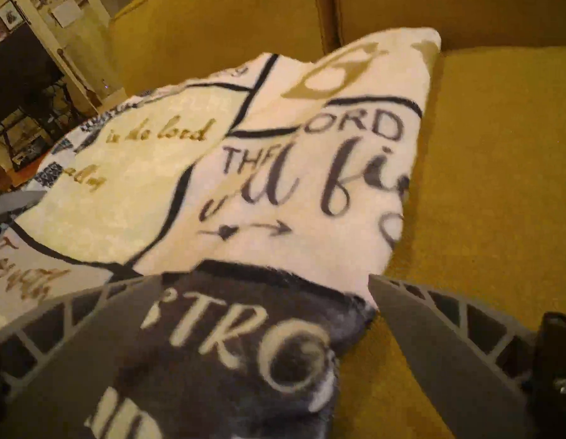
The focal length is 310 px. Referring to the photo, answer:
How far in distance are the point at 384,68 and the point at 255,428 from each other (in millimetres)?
289

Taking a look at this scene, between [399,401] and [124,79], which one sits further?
[124,79]

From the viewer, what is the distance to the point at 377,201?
181 millimetres

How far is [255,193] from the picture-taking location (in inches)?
8.89

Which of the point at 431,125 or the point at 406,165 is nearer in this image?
the point at 406,165

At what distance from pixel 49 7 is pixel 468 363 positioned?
13.854 ft

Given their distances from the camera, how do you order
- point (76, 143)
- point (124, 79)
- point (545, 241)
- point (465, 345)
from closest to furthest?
point (465, 345), point (545, 241), point (76, 143), point (124, 79)

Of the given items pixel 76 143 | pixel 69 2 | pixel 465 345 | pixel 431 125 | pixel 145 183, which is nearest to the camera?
pixel 465 345

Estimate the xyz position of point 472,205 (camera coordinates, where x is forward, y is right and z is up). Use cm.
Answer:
(19.1, 12.1, 0.8)

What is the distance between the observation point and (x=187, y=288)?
0.17 meters

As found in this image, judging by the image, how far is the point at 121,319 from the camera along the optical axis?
0.281 ft

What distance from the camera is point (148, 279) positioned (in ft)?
0.33

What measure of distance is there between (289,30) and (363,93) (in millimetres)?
319

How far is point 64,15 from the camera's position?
264.7 centimetres

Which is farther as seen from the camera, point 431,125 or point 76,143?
point 76,143

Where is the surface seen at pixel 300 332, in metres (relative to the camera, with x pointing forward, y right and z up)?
(0.133, 0.008, -0.049)

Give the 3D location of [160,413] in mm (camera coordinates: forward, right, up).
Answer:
(122, -51, -83)

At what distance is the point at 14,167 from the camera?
11.789ft

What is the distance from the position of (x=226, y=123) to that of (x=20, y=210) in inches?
13.23

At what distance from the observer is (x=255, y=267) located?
0.17 meters

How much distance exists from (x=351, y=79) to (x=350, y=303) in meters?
0.23

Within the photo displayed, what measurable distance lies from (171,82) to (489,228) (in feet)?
2.20

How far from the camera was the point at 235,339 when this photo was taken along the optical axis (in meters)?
0.14
